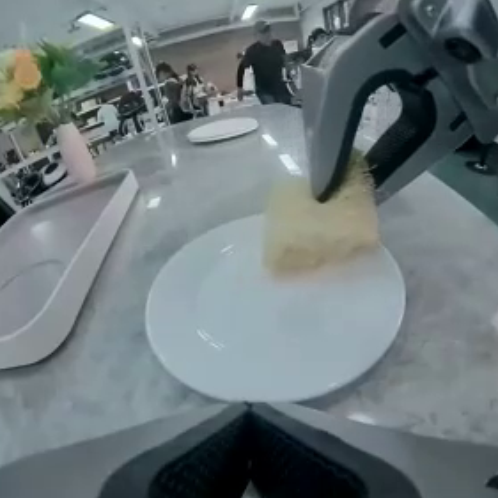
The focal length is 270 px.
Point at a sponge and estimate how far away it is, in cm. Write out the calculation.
Location: (307, 234)
Endpoints: (264, 237), (372, 198)
Size in the image = √((372 - 264)² + (237 - 198)²) = 115 px
Actual size ≈ 7.1 cm
Distance from the camera = focal length × actual size / size in the image = 270 × 7.1 / 115 = 16.7 cm
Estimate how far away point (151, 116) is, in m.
2.075
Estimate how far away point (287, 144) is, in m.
0.403
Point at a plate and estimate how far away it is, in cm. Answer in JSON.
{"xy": [240, 334], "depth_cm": 13.9}
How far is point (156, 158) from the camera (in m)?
0.499
